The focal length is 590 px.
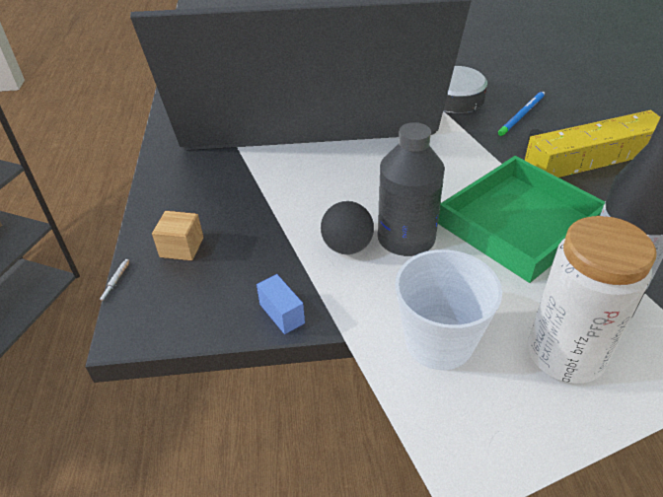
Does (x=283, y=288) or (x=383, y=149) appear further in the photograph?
(x=383, y=149)

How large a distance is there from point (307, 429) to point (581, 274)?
115.8 cm

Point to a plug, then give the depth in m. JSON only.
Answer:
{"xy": [115, 278], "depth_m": 0.605}

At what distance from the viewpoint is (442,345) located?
19.01 inches

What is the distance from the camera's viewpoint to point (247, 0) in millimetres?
1158

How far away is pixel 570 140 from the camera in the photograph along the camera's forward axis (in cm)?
70.6

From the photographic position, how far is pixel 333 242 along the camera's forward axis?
1.965 ft

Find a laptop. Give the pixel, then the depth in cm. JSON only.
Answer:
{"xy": [302, 69], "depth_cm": 66.7}

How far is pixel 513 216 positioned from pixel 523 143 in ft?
0.52

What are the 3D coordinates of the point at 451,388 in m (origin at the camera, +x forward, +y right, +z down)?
(0.506, 0.104, 0.121)

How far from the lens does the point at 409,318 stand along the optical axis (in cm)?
47.8

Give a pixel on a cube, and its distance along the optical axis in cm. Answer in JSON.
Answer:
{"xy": [178, 235], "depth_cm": 60.6}

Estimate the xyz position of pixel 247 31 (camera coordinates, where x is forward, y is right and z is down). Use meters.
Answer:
(0.612, -0.088, -0.226)

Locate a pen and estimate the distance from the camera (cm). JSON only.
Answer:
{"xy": [520, 113], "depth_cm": 81.2}

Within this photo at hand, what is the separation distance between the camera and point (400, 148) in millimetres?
564

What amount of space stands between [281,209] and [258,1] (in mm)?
645

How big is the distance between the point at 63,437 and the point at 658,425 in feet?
4.64

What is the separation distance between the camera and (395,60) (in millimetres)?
665

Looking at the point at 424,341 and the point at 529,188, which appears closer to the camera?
the point at 424,341

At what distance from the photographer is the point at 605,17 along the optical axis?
3.482 feet

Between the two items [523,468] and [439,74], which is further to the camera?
[439,74]
